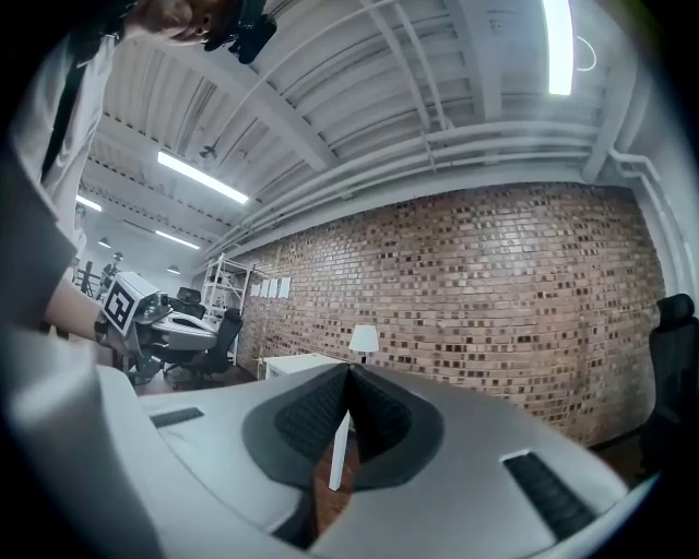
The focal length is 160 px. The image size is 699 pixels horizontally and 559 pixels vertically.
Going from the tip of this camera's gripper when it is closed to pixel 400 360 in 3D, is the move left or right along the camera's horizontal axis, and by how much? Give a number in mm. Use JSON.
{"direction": "right", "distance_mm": 398}

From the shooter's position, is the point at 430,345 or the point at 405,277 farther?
the point at 405,277

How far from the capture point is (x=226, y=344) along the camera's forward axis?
151.9 cm

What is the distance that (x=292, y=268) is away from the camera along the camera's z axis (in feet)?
6.92

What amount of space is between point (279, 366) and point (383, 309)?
3.035ft

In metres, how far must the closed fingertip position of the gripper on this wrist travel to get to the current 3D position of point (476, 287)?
1.29

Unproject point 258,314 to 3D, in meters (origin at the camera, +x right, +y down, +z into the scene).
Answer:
(-1.400, 0.565, 2.277)

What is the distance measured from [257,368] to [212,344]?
8.065 ft

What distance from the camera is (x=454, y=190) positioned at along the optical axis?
1.25 meters

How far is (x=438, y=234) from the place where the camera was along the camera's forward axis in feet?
4.13

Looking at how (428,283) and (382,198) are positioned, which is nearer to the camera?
(428,283)

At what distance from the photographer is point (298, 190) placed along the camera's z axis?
5.517 ft

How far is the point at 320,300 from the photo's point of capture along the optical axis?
1719mm

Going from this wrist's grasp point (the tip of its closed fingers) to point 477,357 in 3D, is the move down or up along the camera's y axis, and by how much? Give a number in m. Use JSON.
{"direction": "down", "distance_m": 0.492}

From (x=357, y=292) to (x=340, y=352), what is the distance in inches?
23.08

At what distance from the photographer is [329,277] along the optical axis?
1.74 metres

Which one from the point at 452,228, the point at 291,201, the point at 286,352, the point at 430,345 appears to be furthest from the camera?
the point at 291,201

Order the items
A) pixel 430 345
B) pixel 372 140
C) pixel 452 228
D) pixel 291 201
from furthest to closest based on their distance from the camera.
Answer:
pixel 291 201 → pixel 372 140 → pixel 452 228 → pixel 430 345

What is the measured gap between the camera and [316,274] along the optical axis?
1.85m

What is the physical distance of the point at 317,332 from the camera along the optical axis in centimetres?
162.8

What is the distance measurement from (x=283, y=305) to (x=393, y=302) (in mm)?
1411

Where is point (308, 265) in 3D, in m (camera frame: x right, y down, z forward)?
(-0.505, -0.148, 1.952)

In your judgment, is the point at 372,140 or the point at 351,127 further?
the point at 372,140

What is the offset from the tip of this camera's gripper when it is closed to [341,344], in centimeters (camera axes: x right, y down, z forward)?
(-7.5, 56.8, 135.5)

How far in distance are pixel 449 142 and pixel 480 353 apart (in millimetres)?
1814

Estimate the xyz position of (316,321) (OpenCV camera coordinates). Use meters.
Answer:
(-0.358, 0.460, 1.676)

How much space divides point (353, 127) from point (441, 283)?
64.64 inches
